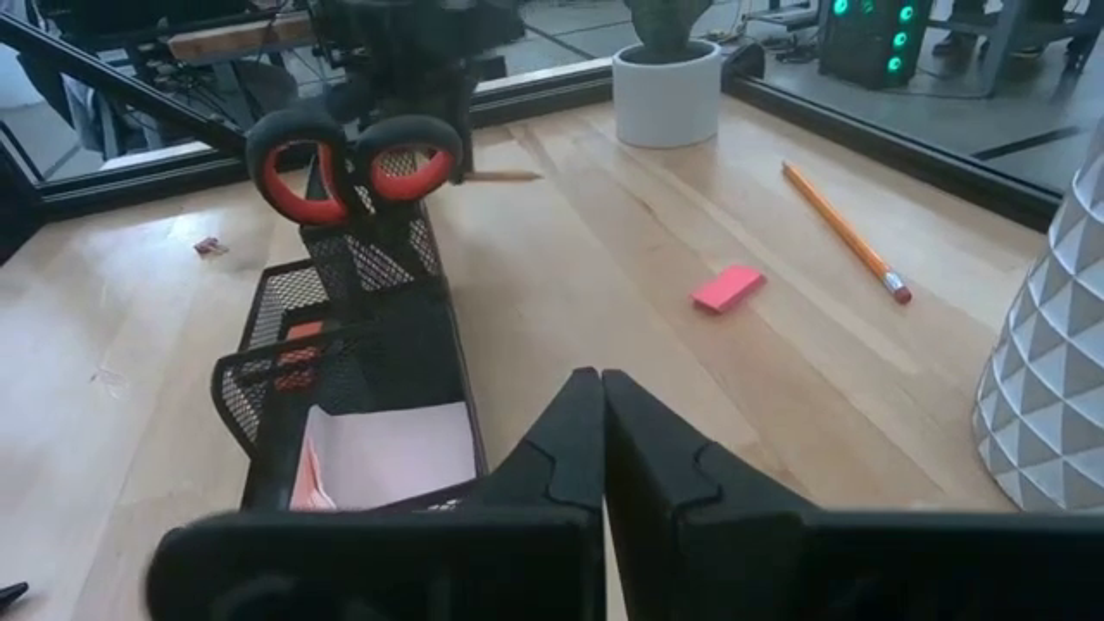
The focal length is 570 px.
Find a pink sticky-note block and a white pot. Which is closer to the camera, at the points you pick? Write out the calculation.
Pink sticky-note block: at (727, 290), depth ≈ 32.2 cm
White pot: at (664, 94), depth ≈ 48.5 cm
Comparison: 32.2 < 48.5
Answer: pink sticky-note block
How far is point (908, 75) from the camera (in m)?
2.95
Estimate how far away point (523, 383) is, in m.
0.29
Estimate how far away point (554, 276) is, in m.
0.36
